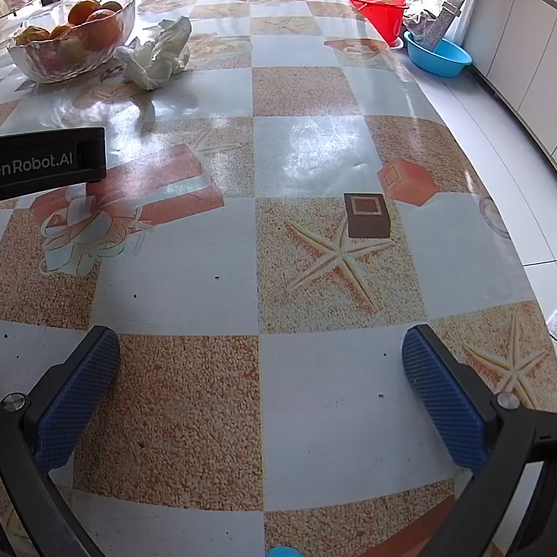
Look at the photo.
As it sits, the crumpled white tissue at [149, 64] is 3.7 cm tall.
